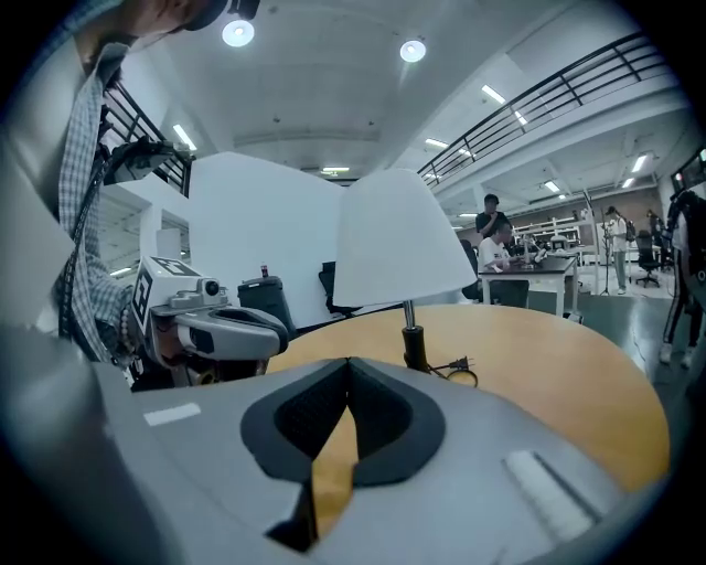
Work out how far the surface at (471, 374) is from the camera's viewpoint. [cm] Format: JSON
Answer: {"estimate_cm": 26}
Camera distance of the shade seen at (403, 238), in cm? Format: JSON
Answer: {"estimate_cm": 16}
